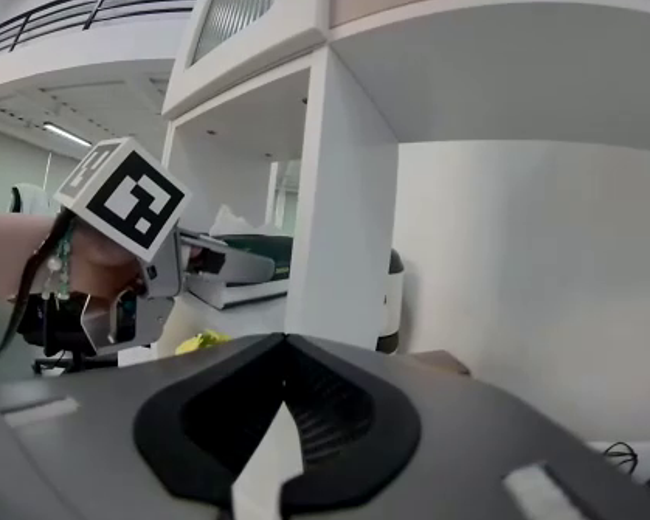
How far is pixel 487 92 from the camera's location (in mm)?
174

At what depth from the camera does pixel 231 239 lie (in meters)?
0.229

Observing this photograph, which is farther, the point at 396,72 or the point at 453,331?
the point at 453,331

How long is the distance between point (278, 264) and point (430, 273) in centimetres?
99.6

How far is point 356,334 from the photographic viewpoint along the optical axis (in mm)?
270

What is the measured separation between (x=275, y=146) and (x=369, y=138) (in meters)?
0.198

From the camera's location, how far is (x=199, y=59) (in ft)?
0.735

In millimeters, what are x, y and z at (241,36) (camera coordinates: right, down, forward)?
(-80, -232, 167)

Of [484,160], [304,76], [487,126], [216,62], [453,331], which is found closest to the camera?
[304,76]

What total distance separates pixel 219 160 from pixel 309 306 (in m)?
0.326

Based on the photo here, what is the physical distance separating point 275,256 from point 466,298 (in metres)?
0.888

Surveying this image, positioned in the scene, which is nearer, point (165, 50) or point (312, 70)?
point (312, 70)

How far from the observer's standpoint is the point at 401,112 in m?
0.242

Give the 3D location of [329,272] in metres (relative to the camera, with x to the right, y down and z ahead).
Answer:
(0.004, 0.010, 0.190)

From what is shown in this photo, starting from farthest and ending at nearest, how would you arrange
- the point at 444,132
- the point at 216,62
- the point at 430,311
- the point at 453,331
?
the point at 430,311 → the point at 453,331 → the point at 444,132 → the point at 216,62

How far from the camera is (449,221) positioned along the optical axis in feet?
3.221

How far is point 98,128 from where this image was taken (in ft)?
8.307

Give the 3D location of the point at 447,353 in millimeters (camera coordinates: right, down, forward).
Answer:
(499, 383, 912)

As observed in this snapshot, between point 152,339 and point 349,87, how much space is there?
282mm

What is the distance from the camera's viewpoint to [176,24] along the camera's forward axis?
1117 mm

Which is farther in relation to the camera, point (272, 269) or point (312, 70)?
point (272, 269)

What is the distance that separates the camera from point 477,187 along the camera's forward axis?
0.830 meters

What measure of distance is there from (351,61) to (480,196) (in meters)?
0.882
